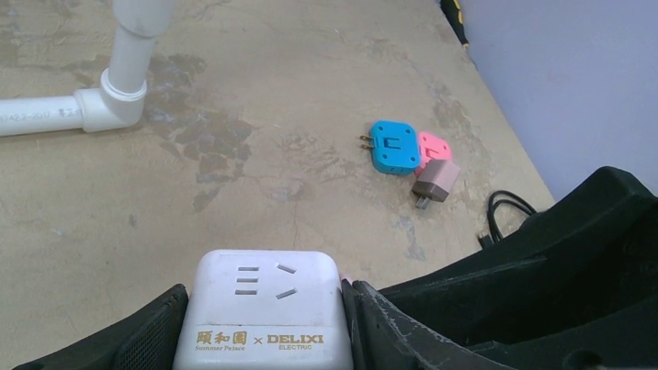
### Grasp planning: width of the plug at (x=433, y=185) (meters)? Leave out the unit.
0.039

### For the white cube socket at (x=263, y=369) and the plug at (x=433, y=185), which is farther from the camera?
plug

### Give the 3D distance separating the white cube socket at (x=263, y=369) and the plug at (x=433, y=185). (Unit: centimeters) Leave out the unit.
38.0

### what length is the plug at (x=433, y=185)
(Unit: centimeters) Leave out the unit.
6.2

